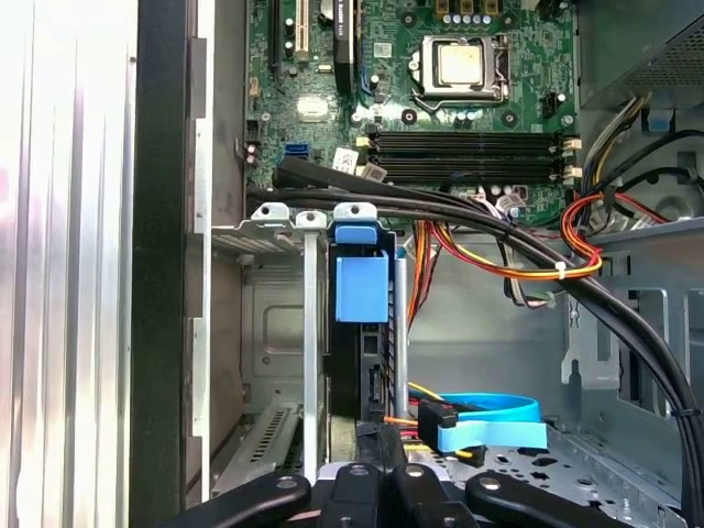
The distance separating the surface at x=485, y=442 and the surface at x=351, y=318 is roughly 6.6 centimeters.
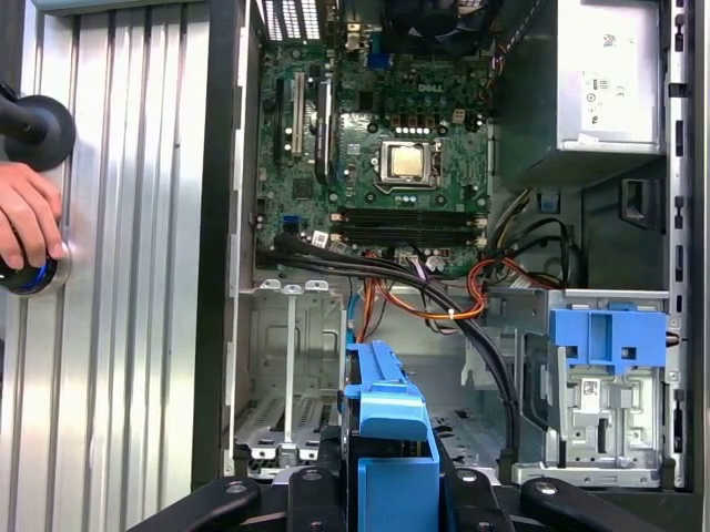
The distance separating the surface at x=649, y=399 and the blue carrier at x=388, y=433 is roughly 29.4 centimeters.
